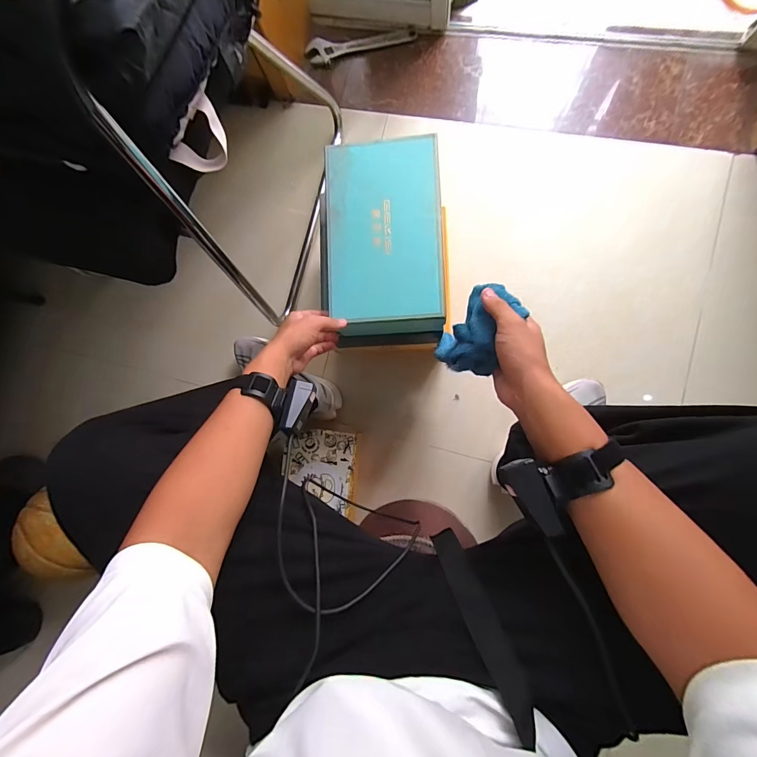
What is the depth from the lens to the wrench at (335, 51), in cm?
93.8
